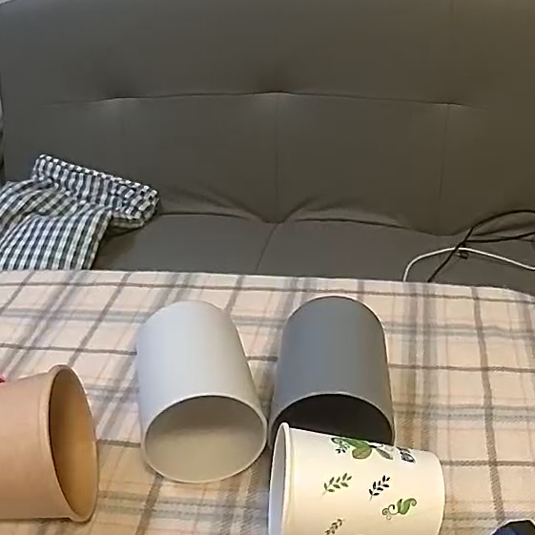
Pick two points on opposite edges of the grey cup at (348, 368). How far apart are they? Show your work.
Real size ≈ 6.5 cm
Endpoints: (277, 365), (388, 371)
Size in pixels = sqrt((388 - 277)^2 + (371 - 365)^2) = 111 px
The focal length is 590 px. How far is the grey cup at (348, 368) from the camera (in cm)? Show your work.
Distance from the camera = focal length * real size / size in pixels = 590 * 6.5 / 111 = 34.5 cm
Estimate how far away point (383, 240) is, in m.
0.978
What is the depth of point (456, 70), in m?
0.868
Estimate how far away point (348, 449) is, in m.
0.282
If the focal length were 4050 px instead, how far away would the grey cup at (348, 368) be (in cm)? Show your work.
Distance from the camera = focal length * real size / size in pixels = 4050 * 6.5 / 111 = 237.2 cm
